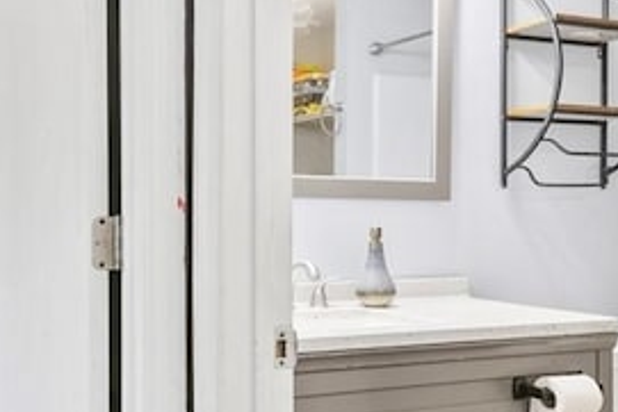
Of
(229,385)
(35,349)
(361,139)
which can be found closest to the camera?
(229,385)

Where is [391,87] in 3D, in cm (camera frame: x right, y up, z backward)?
(22, 32, -224)

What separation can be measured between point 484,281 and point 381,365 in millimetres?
954

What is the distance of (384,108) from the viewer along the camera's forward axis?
223cm

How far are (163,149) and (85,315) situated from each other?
29 centimetres

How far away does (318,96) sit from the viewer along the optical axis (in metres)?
2.13

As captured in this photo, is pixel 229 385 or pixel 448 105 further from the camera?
pixel 448 105

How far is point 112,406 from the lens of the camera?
4.07 ft

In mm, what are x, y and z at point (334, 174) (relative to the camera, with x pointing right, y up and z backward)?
(60, 83, -2144)

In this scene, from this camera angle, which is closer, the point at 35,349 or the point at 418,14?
the point at 35,349

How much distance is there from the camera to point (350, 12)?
2.20 metres

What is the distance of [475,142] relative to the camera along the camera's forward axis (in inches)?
94.8

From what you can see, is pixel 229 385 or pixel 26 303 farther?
pixel 26 303

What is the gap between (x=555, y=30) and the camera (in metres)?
2.28

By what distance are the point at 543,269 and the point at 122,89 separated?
5.45 ft

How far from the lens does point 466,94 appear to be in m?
2.39

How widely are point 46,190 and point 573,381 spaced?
43.5 inches

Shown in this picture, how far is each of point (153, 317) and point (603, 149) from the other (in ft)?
6.08

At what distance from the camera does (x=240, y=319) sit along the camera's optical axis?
1.14 metres

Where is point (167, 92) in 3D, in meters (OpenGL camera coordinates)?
(-0.21, 0.17, -1.17)

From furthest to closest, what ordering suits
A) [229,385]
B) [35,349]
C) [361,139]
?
[361,139] → [35,349] → [229,385]

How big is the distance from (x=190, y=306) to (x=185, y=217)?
0.13 m

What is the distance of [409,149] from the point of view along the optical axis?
2274 millimetres
